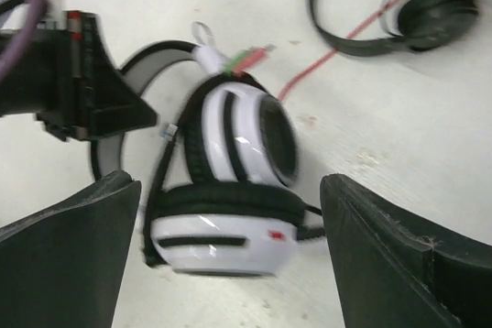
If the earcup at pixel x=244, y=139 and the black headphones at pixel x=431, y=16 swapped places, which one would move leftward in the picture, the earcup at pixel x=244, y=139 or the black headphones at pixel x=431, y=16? the black headphones
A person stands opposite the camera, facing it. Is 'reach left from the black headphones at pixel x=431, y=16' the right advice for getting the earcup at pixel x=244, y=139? no
